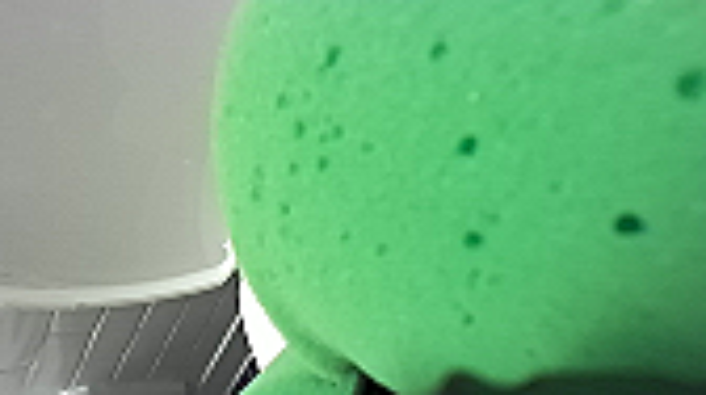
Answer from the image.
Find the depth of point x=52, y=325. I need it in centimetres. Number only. 64.9
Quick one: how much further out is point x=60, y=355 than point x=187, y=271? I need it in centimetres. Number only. 32.0
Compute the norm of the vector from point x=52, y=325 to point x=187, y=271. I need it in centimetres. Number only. 47.8
